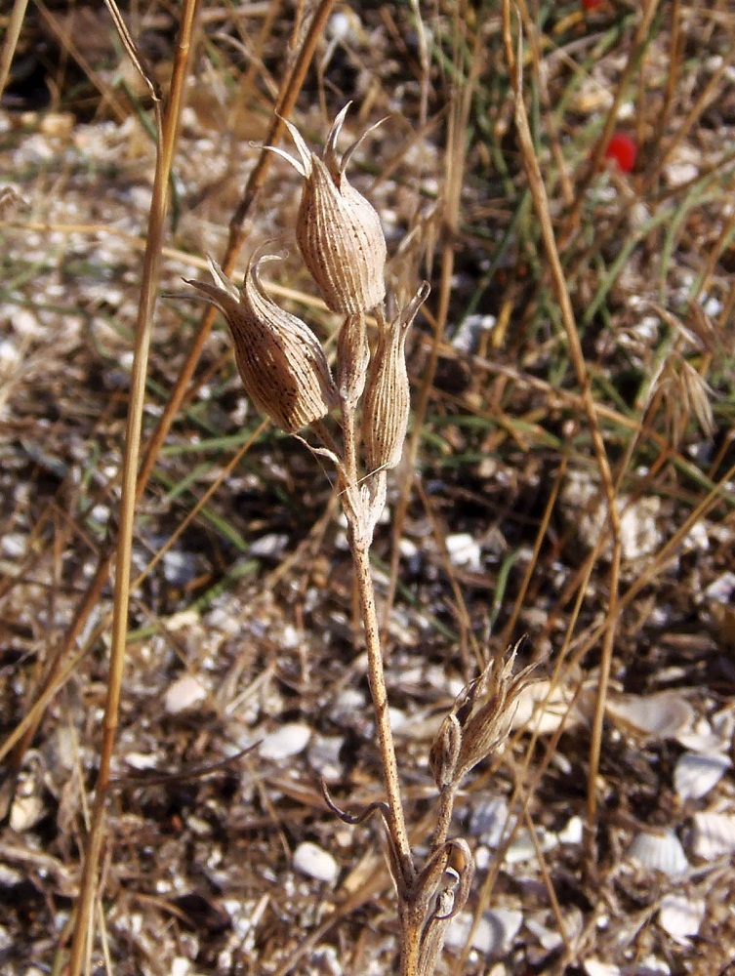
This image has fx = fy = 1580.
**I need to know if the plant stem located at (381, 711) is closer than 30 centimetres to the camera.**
yes

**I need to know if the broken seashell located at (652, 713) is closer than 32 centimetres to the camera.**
yes

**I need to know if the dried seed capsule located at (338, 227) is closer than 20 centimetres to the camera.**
yes

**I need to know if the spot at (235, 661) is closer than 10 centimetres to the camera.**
no

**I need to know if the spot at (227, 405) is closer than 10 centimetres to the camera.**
no

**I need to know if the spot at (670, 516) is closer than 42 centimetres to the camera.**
yes

